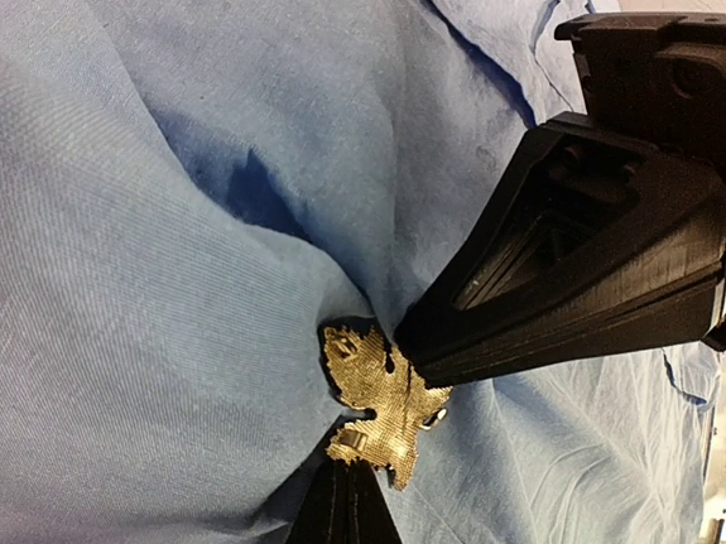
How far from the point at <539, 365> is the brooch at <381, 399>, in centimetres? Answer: Roughly 3.9 cm
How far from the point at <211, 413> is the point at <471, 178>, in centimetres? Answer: Roughly 11.6 cm
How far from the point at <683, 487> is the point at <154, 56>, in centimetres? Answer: Roughly 50.1 cm
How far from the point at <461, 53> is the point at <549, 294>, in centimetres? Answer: Roughly 12.0 cm
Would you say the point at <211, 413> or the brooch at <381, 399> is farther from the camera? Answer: The brooch at <381, 399>
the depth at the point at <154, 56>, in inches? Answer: Roughly 3.3 in
